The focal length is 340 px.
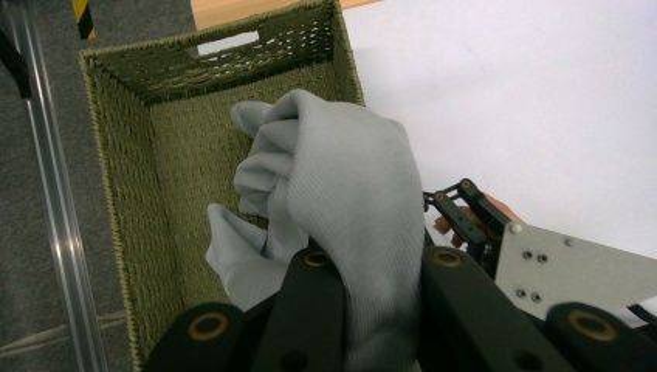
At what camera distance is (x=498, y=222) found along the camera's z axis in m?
0.24

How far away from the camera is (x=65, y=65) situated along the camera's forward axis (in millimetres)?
1163

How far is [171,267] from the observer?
391 millimetres

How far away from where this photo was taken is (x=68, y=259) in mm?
1097

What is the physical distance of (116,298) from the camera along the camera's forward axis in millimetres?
1096

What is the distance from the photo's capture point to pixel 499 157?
436 millimetres

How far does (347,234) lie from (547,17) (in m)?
0.54

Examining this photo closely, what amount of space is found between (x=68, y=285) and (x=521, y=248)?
1.33 metres

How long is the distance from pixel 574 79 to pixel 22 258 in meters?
1.55

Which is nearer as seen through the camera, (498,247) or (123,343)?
(498,247)

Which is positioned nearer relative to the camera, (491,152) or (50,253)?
(491,152)

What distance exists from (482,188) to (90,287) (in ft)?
4.04

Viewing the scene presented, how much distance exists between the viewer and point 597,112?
444 millimetres

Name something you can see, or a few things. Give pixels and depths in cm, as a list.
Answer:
- fabric (341, 203): 7.5 cm

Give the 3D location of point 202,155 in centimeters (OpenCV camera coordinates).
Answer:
(-16.0, -3.9, 42.4)

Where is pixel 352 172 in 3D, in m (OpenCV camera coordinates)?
(0.005, -0.003, 0.077)

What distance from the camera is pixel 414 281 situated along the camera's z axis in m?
0.08

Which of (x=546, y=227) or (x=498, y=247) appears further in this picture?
(x=546, y=227)
